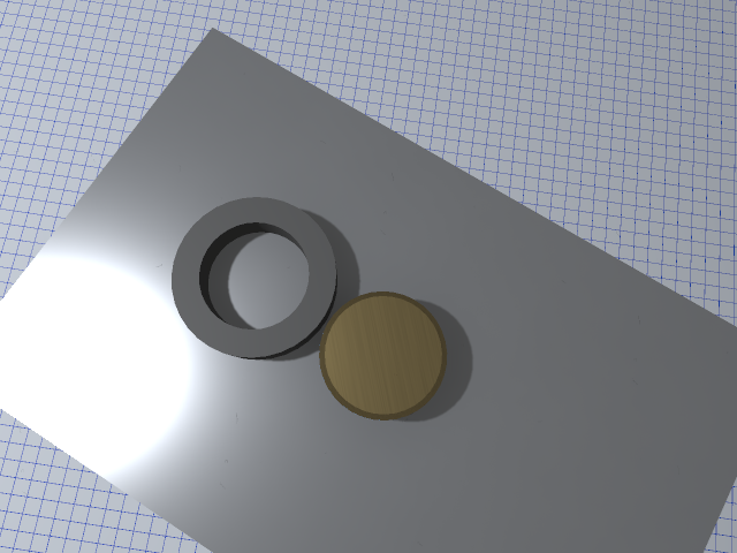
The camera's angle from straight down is 12°.
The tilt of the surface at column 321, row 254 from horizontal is 0°.
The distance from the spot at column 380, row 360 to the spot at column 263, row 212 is 13.4 cm.
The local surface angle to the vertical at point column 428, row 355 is 90°.
